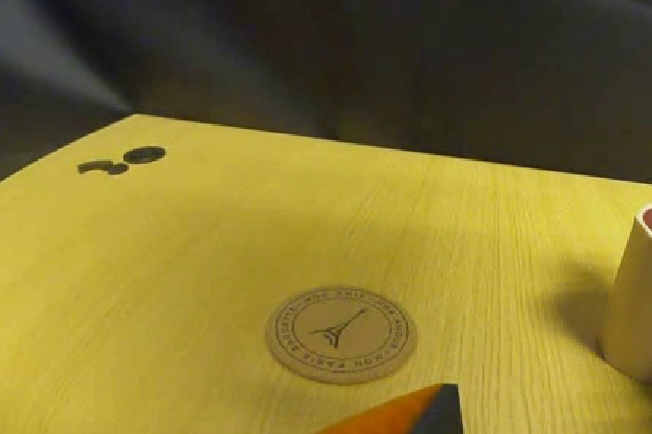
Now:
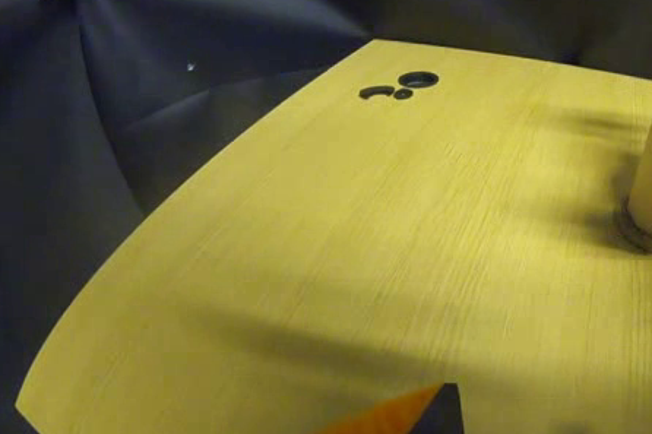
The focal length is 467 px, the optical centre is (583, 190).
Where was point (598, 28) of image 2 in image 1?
[341, 83]
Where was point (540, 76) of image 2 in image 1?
[272, 146]
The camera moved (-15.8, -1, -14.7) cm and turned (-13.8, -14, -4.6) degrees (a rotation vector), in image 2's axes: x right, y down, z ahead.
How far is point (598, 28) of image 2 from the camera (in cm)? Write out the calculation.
Match in image 1: (341, 83)
Lens distortion: too large to triangulate
Estimated depth ≈ 60.2 cm
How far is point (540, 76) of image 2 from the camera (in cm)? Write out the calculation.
Match in image 1: (272, 146)
Lens distortion: too large to triangulate
Estimated depth ≈ 60.9 cm
